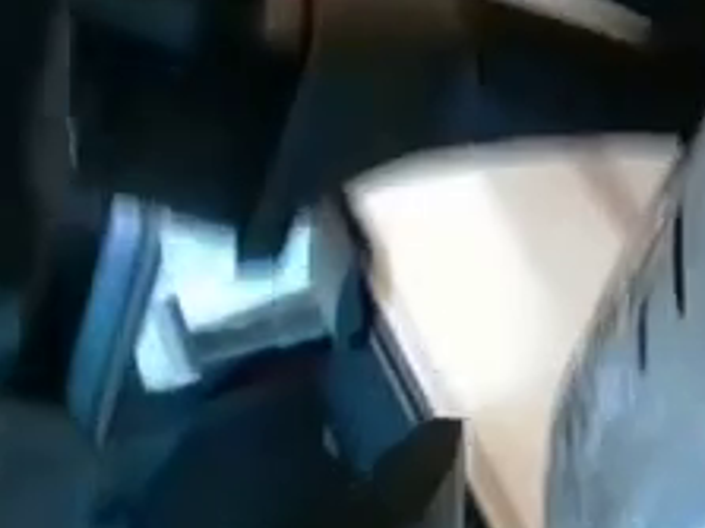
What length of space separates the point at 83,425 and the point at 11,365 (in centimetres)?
1.1

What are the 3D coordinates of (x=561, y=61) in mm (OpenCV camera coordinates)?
(25, -24, 119)

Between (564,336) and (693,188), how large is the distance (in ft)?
0.45

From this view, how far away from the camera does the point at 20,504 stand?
5.03 inches

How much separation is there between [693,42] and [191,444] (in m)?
1.39

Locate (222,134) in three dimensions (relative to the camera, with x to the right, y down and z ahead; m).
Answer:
(-0.013, -0.014, 0.114)

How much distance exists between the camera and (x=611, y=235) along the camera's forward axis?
0.20m

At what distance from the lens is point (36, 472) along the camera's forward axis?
5.00 inches

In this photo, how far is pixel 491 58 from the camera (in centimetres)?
11.7

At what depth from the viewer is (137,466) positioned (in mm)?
1436

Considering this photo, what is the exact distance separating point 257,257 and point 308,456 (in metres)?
1.43

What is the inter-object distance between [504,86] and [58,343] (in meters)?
0.06

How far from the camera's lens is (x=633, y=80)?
0.12 m

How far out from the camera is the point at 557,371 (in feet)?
0.77

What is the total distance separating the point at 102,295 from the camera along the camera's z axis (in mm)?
135

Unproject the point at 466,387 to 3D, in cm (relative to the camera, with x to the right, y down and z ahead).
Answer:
(3.3, 3.5, 28.8)

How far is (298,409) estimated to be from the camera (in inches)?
59.69
